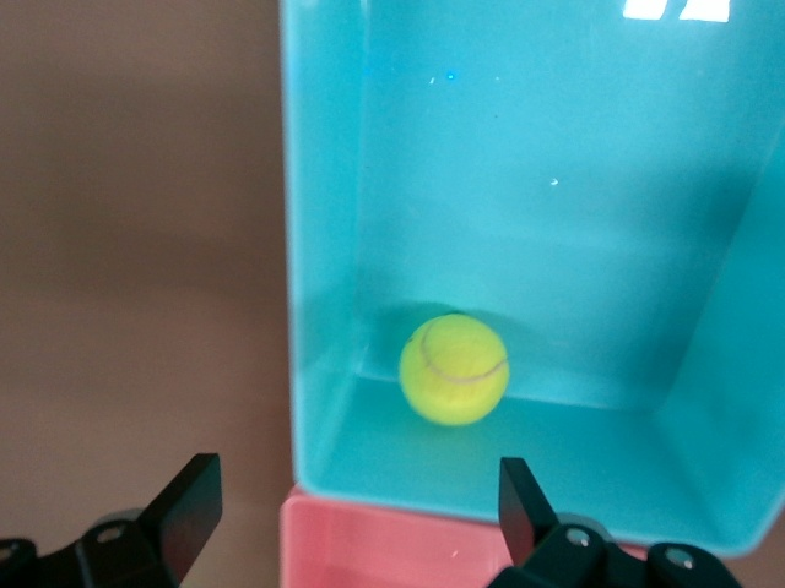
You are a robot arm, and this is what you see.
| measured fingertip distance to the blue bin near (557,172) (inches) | 7.2 |
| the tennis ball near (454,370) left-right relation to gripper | right |
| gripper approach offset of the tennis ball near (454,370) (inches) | 4.9 |
